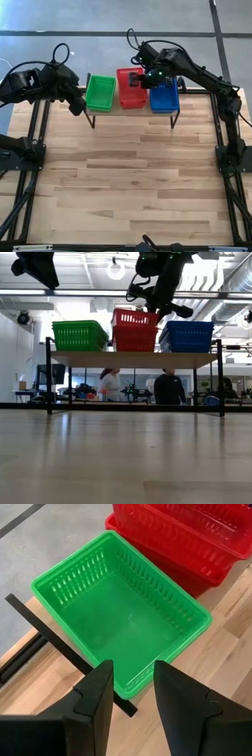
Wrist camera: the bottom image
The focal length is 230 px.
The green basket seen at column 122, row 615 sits 183 millimetres from the gripper's fingertips.
